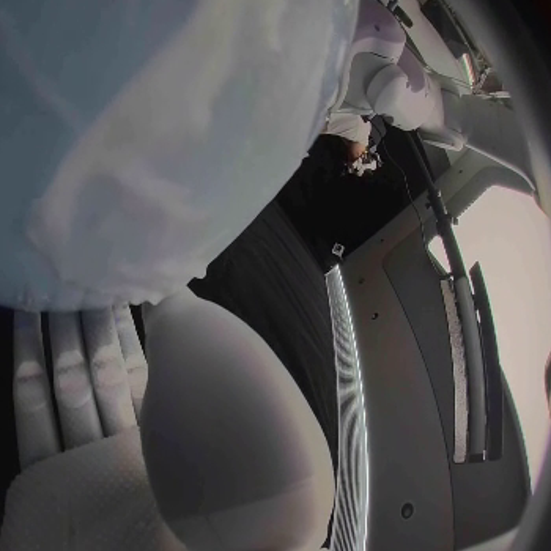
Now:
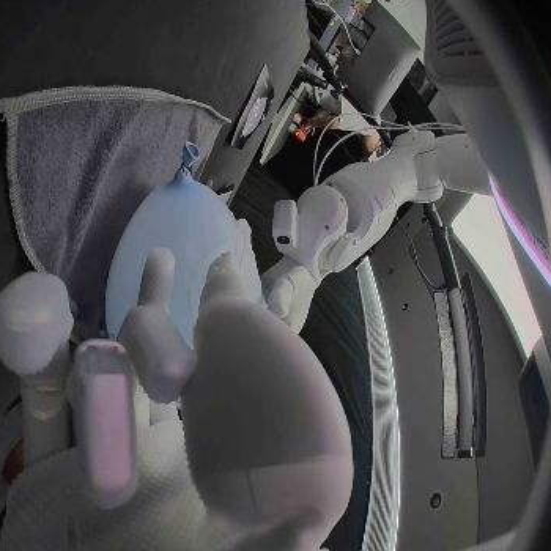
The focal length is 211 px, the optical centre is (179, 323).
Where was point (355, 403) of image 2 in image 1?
[321, 404]
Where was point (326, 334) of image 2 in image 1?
[293, 325]
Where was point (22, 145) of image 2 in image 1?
moved
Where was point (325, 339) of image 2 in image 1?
[292, 329]
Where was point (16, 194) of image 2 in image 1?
moved
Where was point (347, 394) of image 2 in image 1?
[313, 393]
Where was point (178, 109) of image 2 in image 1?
out of view
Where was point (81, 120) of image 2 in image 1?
out of view
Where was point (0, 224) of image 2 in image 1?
moved
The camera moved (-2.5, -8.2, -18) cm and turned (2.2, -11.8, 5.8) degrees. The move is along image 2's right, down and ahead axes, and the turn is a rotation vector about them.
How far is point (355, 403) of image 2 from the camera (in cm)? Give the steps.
In image 1: (321, 404)
Lens distortion: too large to triangulate
Depth ≈ 107.3 cm
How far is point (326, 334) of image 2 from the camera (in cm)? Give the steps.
In image 1: (293, 325)
Lens distortion: too large to triangulate
Depth ≈ 125.5 cm
